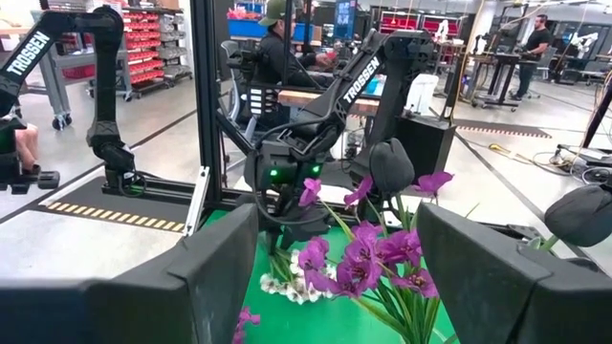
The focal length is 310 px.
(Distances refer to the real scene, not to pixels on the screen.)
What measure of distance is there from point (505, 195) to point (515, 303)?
310.4cm

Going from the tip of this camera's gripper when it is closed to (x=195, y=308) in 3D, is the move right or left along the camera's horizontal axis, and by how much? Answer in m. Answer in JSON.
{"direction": "left", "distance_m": 0.032}

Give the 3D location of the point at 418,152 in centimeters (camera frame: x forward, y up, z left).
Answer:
(259.5, 14.7, -94.9)

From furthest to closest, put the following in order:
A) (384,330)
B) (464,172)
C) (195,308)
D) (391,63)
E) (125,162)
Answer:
(464,172) > (125,162) > (391,63) > (384,330) > (195,308)

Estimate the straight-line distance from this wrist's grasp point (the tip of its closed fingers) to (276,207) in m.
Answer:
0.404

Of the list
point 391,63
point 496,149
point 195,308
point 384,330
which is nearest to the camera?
point 195,308

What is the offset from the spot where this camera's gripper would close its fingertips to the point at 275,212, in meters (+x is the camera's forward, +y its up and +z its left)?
(0.403, -0.052, 0.059)

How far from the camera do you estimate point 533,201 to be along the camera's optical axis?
2.606m

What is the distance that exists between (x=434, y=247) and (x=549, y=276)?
35 mm

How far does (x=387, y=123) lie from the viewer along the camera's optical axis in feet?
1.945

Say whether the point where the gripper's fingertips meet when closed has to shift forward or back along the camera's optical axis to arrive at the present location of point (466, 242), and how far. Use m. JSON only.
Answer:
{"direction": "back", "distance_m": 0.030}

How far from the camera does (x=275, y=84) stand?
82.19 inches

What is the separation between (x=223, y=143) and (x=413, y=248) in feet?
1.790

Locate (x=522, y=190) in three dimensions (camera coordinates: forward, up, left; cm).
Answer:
(277.3, -18.7, -196.2)

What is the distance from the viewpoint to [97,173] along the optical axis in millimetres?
2592

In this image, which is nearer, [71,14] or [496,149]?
[71,14]

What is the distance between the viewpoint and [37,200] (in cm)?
216.2

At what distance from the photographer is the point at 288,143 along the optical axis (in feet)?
1.593

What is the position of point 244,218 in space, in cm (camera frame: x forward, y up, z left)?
(9.2, -1.4, 1.8)

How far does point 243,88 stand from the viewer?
85.51 inches

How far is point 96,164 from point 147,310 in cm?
328.3

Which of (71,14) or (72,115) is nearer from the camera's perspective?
(71,14)

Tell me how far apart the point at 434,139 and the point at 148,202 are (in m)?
2.291

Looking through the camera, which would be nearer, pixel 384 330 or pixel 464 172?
pixel 384 330

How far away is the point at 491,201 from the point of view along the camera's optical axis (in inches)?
100.71

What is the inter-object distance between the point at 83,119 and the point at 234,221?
15.002 feet

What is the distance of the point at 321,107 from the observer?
506mm
